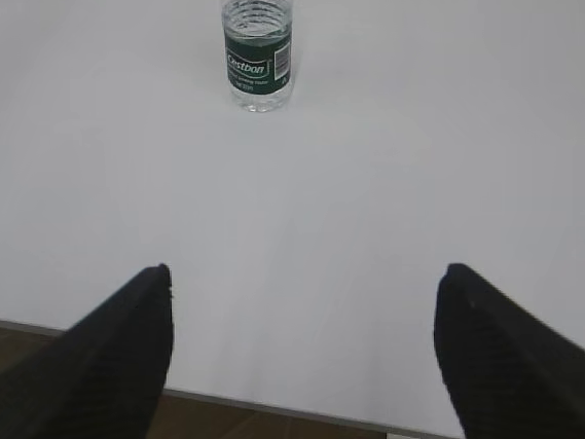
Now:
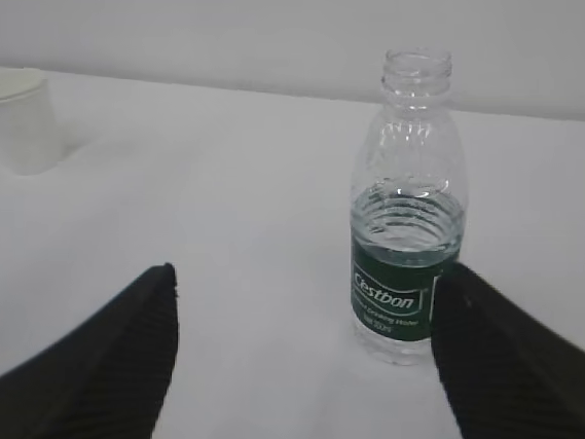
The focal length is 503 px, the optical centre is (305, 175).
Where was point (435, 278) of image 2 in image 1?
[275, 52]
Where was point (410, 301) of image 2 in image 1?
[262, 68]
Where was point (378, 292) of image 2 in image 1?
[243, 64]
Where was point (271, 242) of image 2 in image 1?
[167, 43]
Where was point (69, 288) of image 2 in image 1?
[15, 85]
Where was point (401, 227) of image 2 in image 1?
[256, 23]
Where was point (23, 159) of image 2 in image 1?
out of view
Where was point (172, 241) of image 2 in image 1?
[87, 46]
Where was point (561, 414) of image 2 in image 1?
on the gripper
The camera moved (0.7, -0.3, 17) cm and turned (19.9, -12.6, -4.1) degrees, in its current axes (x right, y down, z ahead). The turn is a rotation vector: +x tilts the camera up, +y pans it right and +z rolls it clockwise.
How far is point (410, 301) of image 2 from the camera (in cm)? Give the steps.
In image 1: (262, 68)
Lens distortion: small
With the camera's turn undone = (262, 68) rotated by (-19.9, 12.6, 4.1) degrees = (375, 246)
Shift in y = 246 - 301 = -55 px
Pixels from centre = 246 - 175 = 71 px
Depth = (focal length * move down - pixels from centre * move ahead) / shift = (503 * (-0.3) - 71 * 17) / (-55) = (-150.9 - 1207) / (-55) = -1357.9 / (-55) = 24.7 cm
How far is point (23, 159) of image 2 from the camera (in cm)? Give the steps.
In image 1: out of view, so can't triangulate
Estimated depth ≈ 47.9 cm
